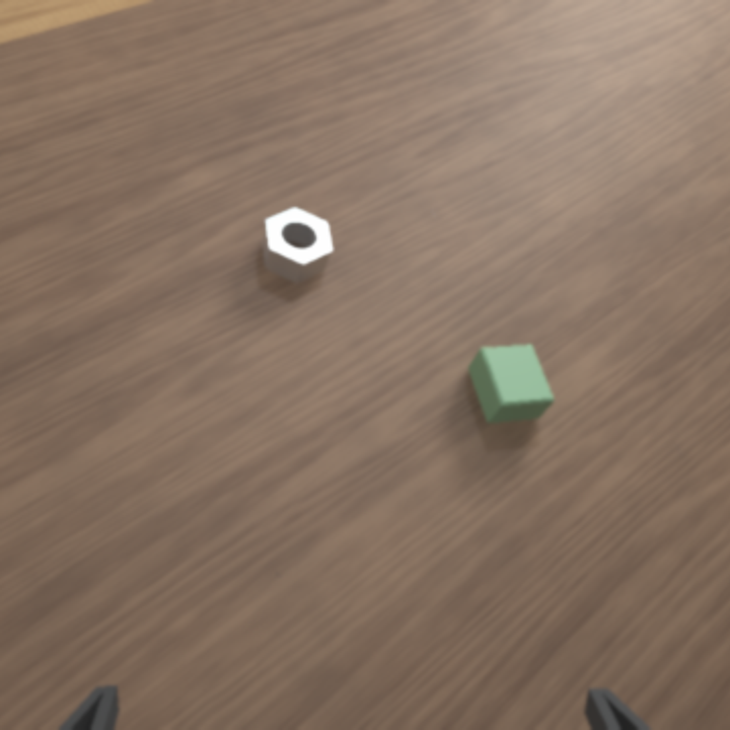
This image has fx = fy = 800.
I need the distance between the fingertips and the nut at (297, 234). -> I estimate 31.9cm.
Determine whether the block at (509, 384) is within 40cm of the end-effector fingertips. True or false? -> True.
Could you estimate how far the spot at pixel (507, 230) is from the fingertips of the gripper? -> About 37.9cm straight-line.
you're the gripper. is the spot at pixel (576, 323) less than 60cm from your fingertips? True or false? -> True.
